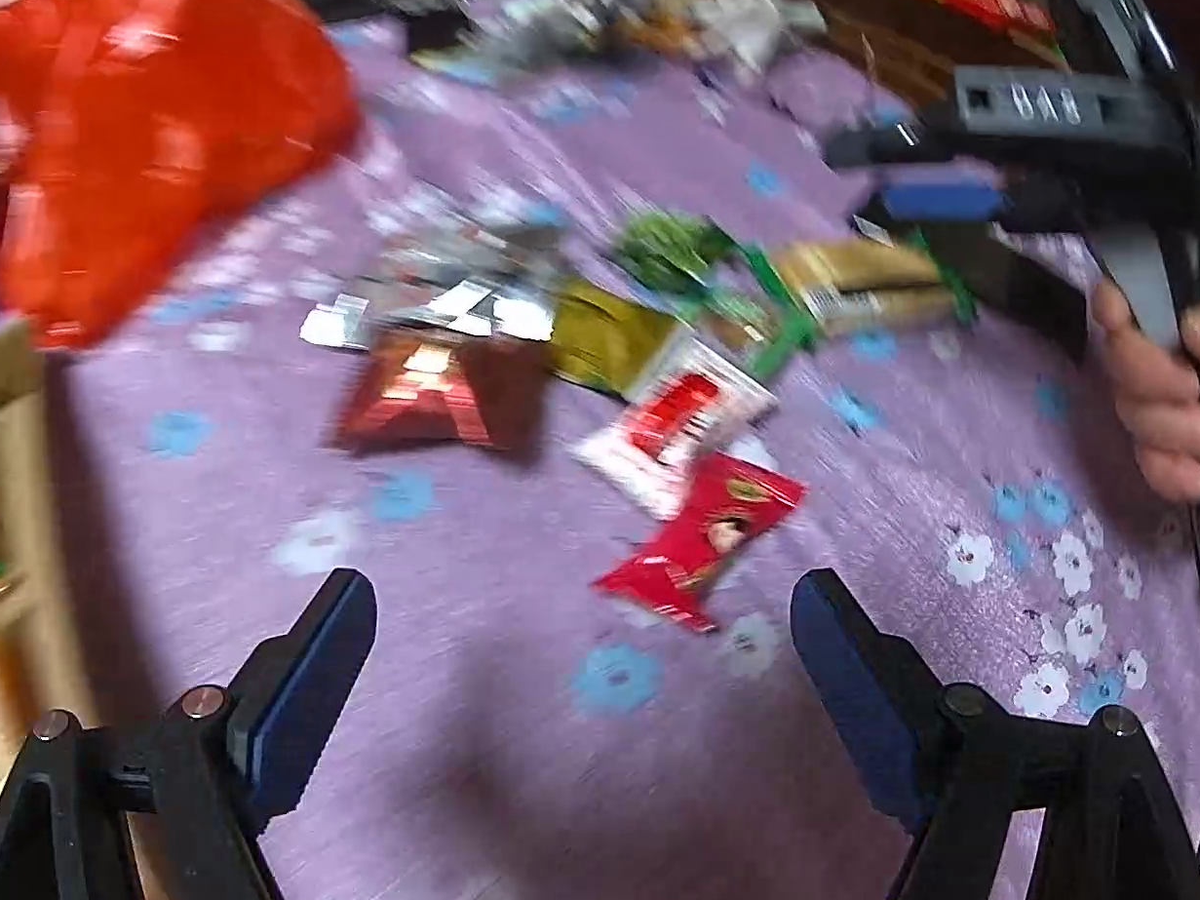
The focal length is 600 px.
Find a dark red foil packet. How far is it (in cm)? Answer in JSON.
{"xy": [427, 384], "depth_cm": 18.4}
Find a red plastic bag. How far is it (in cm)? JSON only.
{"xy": [161, 85], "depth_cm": 20.8}
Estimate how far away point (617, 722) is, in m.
0.146
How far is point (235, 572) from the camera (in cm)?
16.6
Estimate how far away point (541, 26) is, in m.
0.415
